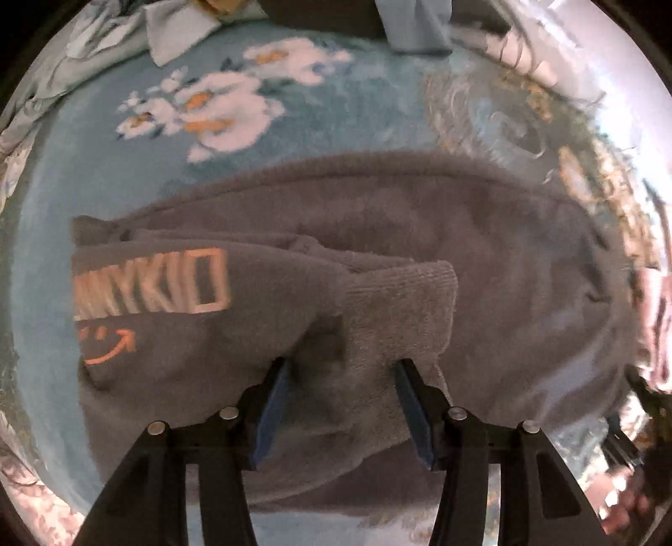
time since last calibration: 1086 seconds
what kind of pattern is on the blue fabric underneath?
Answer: white flowers with orange centers
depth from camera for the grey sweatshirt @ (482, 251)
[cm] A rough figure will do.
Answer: about 15 cm
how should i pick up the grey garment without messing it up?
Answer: grip several layers together and lift slowly so it doesn't come unfolded.
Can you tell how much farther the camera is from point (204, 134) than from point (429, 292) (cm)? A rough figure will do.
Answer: about 4 cm
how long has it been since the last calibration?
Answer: it's been 1086 seconds since the last calibration.
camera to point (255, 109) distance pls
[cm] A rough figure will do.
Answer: about 14 cm
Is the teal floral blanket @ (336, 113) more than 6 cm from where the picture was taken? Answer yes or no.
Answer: yes
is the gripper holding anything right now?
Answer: no, its jaws are open and empty
